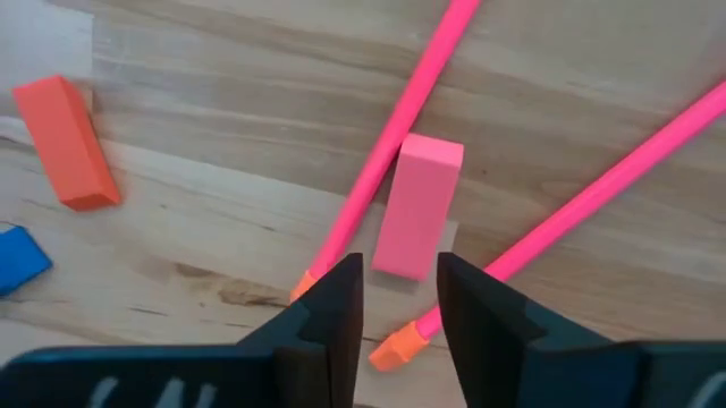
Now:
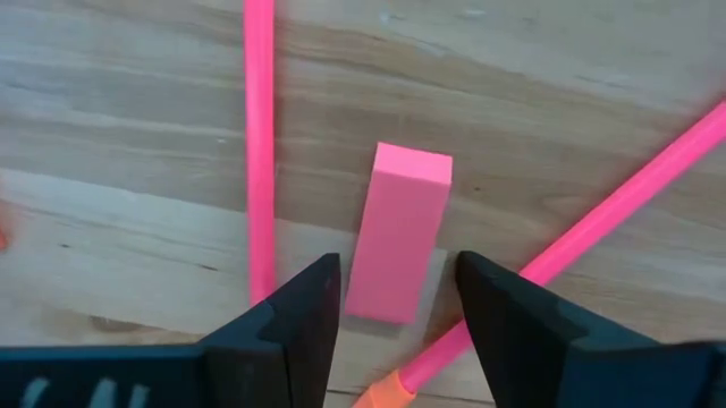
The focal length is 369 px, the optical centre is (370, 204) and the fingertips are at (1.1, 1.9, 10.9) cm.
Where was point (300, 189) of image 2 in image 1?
[343, 168]
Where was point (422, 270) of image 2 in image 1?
[436, 238]
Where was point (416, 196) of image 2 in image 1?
[434, 174]
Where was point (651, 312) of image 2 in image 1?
[635, 285]
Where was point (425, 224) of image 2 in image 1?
[439, 201]
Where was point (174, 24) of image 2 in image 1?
[256, 40]
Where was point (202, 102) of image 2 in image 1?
[273, 98]
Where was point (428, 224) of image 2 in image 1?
[441, 201]
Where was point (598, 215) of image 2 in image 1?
[582, 199]
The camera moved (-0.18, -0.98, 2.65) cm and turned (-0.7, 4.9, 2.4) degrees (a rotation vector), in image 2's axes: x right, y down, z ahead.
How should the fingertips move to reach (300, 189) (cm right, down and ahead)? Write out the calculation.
Match in image 1: (343, 168)
Lens distortion: small
Without the rotation = (343, 168) rotated by (0.7, -4.9, -2.4) degrees = (309, 165)
Shift in y = 165 - 189 = -24 px
Pixels from centre = 165 - 204 = -39 px
Depth = (focal length × move down - pixels from centre × move ahead) / shift = (369 × (-0.98) - (-39) × 2.65) / (-24) = (-361.62 - (-103.35)) / (-24) = -258.27 / (-24) = 10.8 cm
Right of the camera = (x - centre x) × depth / focal length = (300 - 370) × 10.8 / 369 = -2.0 cm
Down from the camera = (y - centre y) × depth / focal length = (189 - 204) × 10.8 / 369 = -0.4 cm
Offset = (right, down, depth) - fingertips = (-2.0, -0.4, 10.8) - (1.1, 1.9, 10.9) = (-3.1, -2.3, -0.1) cm
Between the fingers? no
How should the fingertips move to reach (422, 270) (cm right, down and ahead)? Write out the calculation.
Match in image 1: (436, 238)
Lens distortion: small
Without the rotation = (436, 238) rotated by (0.7, -4.9, -2.4) degrees = (405, 231)
Shift in y = 231 - 270 = -39 px
Pixels from centre = 231 - 204 = 27 px
Depth = (focal length × move down - pixels from centre × move ahead) / shift = (369 × (-0.98) - 27 × 2.65) / (-39) = (-361.62 - 71.55) / (-39) = -433.17 / (-39) = 11.1 cm
Right of the camera = (x - centre x) × depth / focal length = (422 - 370) × 11.1 / 369 = 1.6 cm
Down from the camera = (y - centre y) × depth / focal length = (270 - 204) × 11.1 / 369 = 2.0 cm
Offset = (right, down, depth) - fingertips = (1.6, 2.0, 11.1) - (1.1, 1.9, 10.9) = (0.5, 0.1, 0.2) cm
Between the fingers? yes
